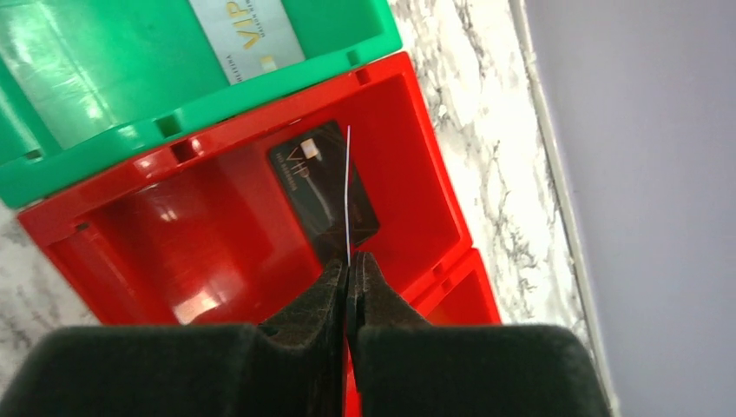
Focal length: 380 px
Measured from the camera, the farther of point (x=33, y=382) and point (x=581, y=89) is point (x=581, y=89).
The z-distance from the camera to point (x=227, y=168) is twenty-two centimetres.
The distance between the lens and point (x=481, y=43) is thirty-six centimetres.
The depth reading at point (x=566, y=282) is forty-six centimetres.
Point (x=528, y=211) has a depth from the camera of forty-one centimetres.
